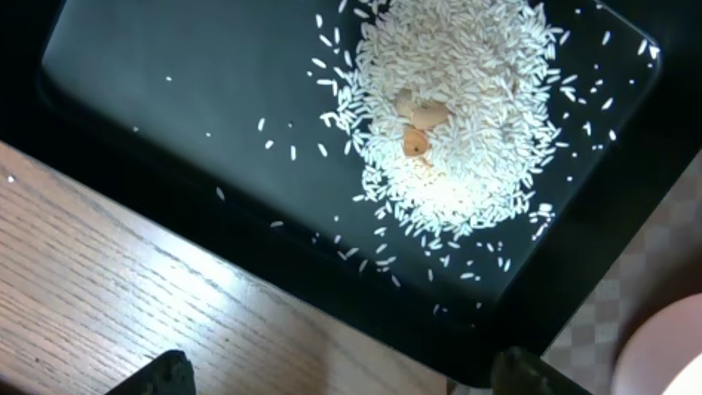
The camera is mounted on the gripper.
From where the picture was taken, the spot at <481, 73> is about 206mm away.
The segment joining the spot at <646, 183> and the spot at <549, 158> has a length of 42mm.
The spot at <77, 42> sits 211mm from the camera.
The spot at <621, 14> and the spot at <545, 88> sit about 45mm from each other.
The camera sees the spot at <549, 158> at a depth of 232mm.
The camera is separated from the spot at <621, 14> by 217mm.
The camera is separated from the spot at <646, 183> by 214mm.
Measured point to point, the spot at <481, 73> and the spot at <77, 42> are 177mm apart.
